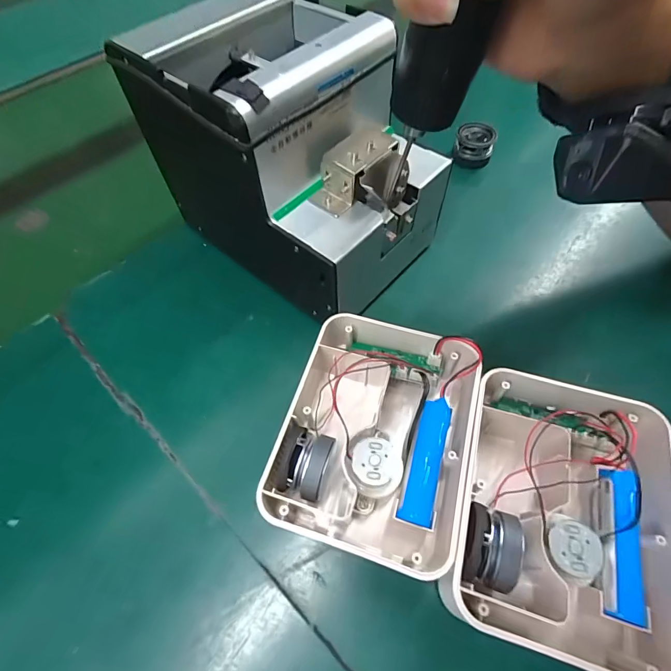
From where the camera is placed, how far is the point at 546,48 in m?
0.156

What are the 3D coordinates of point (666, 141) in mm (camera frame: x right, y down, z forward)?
(138, -81, 159)

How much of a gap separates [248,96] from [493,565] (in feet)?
0.843

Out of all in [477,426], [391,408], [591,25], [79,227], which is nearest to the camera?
[591,25]

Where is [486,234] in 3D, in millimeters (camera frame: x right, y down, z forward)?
(158, -105, 396)

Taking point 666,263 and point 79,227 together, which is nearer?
point 666,263

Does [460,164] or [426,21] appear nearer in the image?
[426,21]

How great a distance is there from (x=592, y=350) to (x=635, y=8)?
0.762 ft

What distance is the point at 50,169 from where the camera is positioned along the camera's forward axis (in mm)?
413

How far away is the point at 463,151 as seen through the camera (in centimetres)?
36.9

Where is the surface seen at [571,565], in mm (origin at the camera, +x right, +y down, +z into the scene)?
(109, 106, 176)

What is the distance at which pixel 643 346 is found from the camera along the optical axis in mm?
290

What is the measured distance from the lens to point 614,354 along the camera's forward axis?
0.967 feet

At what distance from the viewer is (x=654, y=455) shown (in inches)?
8.04

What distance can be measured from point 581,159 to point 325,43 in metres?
0.150

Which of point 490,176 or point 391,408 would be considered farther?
point 490,176

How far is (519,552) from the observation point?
0.597 ft

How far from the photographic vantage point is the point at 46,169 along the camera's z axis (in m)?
0.413

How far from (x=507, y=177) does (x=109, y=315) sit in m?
0.388

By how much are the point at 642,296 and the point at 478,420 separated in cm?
20.8

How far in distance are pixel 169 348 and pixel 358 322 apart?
145 millimetres

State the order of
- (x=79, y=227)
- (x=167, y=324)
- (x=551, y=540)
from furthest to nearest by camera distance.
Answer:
1. (x=79, y=227)
2. (x=167, y=324)
3. (x=551, y=540)

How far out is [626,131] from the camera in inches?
5.93
